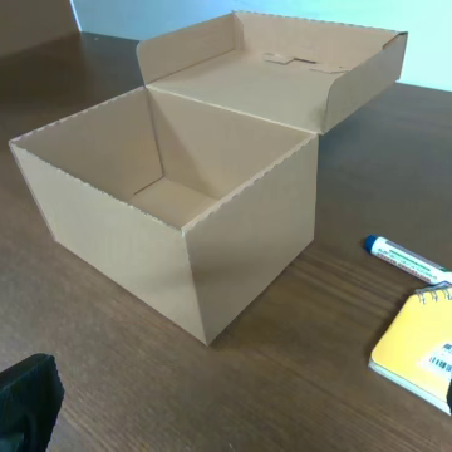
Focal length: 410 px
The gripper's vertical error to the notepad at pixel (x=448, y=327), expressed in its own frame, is 3.7 inches down.
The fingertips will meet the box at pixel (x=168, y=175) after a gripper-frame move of 3.8 inches to the left, 2.4 inches down and 13.7 inches forward.
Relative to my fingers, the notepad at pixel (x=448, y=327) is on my right.
